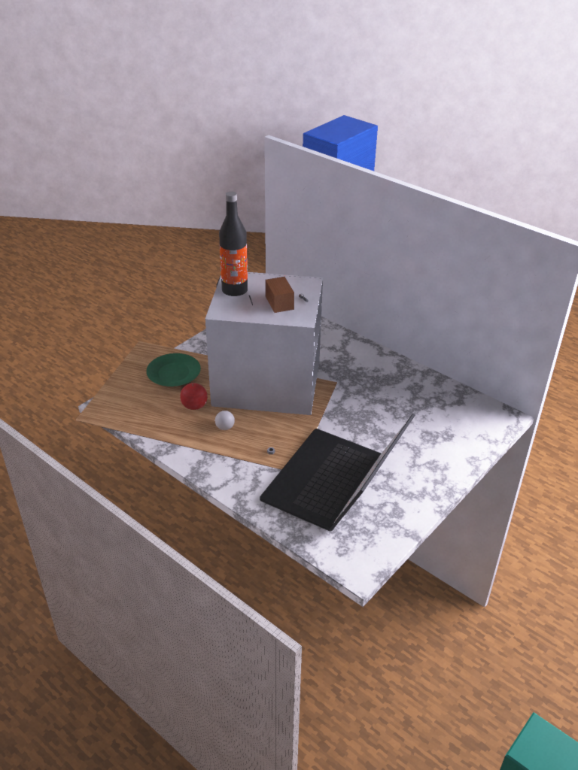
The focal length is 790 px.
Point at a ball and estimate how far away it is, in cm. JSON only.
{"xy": [224, 420], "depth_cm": 227.2}
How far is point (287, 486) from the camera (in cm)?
212.0
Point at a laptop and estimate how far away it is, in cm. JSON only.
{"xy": [326, 477], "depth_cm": 214.7}
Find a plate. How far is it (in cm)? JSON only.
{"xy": [173, 369], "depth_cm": 252.3}
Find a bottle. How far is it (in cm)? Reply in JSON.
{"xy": [233, 250], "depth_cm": 219.1}
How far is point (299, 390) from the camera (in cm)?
231.1
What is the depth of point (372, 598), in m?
2.99
